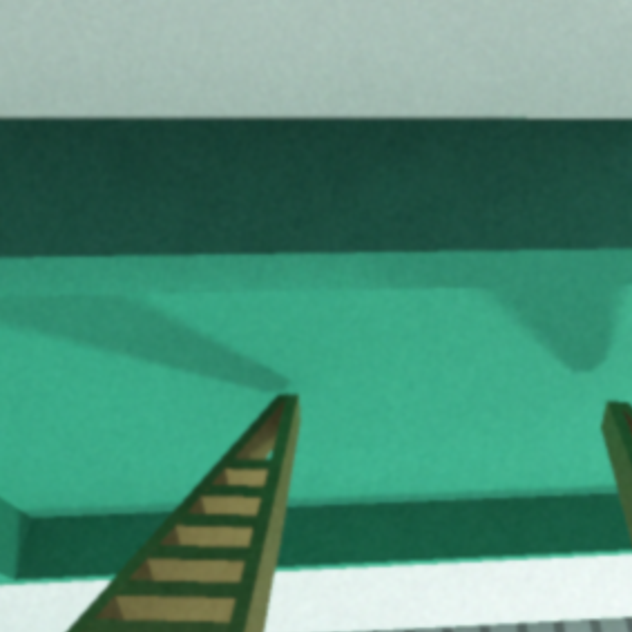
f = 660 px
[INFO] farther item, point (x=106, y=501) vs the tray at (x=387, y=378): point (x=106, y=501)
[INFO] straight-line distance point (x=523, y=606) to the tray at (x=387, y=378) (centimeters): 39.1
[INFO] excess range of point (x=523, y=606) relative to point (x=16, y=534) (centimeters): 24.5
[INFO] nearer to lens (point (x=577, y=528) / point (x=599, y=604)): point (x=577, y=528)
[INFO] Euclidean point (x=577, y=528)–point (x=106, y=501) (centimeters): 14.1
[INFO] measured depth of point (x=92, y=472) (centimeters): 18.6
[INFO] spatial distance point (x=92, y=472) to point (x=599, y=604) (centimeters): 40.6
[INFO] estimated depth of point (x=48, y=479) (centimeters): 19.1
